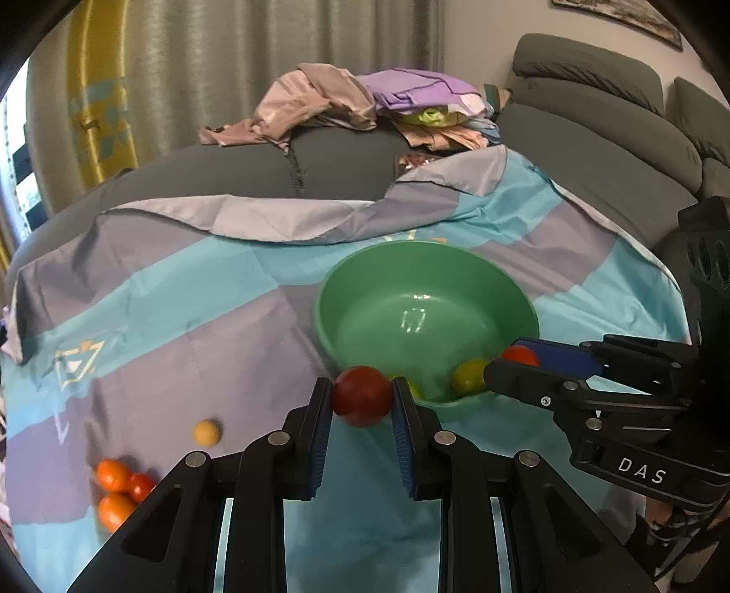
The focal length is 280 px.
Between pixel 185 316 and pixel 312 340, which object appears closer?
pixel 312 340

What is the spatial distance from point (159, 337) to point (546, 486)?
411 mm

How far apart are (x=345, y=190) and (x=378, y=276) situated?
0.324m

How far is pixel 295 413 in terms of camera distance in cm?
9.5

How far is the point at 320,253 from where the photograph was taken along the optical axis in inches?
17.07

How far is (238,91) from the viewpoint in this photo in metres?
0.642

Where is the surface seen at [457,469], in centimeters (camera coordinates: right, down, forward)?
(2.5, 4.1, 6.3)

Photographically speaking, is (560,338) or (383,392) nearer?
(383,392)

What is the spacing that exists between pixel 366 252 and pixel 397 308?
76 millimetres

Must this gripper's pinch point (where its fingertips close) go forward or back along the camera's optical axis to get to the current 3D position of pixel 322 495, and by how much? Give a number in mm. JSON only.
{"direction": "forward", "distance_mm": 52}

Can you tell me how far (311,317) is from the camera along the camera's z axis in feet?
0.979

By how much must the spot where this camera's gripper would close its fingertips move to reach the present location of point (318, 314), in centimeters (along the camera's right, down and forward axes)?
(-3.7, -3.4, 9.8)

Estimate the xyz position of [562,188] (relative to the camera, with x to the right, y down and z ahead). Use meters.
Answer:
(0.468, -0.294, 0.493)

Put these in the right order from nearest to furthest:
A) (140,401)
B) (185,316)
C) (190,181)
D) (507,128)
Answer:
(140,401) < (185,316) < (190,181) < (507,128)

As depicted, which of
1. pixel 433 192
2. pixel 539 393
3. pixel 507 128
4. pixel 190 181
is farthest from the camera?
pixel 507 128

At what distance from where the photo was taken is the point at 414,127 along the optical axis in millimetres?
573

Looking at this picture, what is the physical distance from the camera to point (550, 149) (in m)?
0.512

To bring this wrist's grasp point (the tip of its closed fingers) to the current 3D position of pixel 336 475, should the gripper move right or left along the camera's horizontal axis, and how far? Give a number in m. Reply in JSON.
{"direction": "left", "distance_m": 0.021}

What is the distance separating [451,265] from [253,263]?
0.982 ft

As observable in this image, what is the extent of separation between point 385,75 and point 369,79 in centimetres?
4.3

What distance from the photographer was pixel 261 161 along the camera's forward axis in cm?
46.9

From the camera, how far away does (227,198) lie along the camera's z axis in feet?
1.411

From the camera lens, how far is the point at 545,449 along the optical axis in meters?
0.196

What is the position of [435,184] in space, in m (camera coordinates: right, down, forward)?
(0.152, -0.272, 0.542)

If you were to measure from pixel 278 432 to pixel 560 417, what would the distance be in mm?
105

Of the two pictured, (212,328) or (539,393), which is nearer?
(539,393)

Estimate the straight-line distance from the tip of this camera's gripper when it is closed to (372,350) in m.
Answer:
0.163
